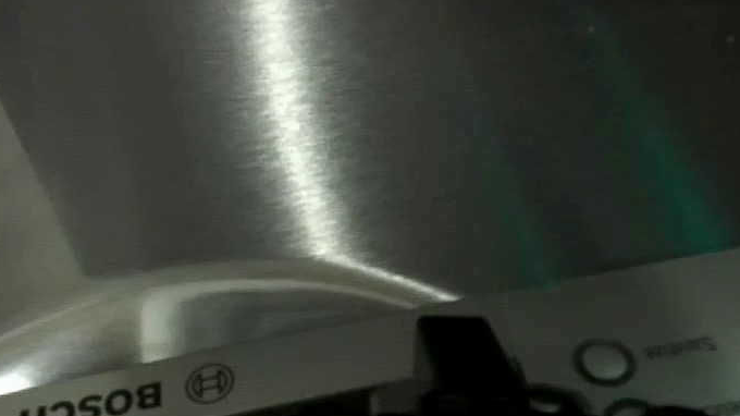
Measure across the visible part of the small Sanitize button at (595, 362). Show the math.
True size ≈ 1.3 cm
Endpoints: (572, 362), (634, 362)
Apparent size = 634 - 572 = 62 px
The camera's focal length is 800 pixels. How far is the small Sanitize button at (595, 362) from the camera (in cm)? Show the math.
Depth = focal length · true size / apparent size = 800 · 1.3 / 62 = 16.8 cm
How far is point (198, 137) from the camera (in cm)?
29.3
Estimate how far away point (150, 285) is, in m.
0.238
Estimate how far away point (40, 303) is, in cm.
23.9
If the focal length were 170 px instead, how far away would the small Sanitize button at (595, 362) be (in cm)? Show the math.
Depth = focal length · true size / apparent size = 170 · 1.3 / 62 = 3.6 cm
